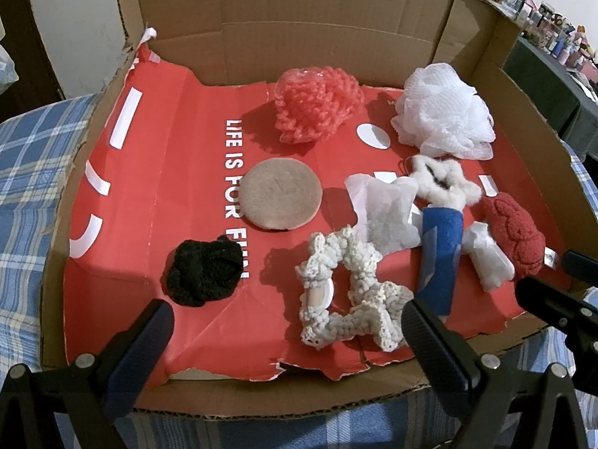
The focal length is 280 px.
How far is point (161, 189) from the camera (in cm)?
17.3
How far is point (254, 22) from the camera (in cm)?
20.0
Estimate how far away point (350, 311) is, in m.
0.14
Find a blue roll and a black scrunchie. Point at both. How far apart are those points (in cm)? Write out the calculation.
Blue roll: at (441, 222), depth ≈ 16.8 cm
Black scrunchie: at (205, 272), depth ≈ 13.3 cm
Difference in the image plane ≈ 14.4 cm
Depth difference = 16.8 - 13.3 = 3.5 cm
Straight-line distance = sqrt(difference in the image plane^2 + depth difference^2) = sqrt(14.4^2 + 3.5^2) = 14.8 cm
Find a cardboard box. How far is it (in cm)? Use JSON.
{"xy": [233, 15], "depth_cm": 19.1}
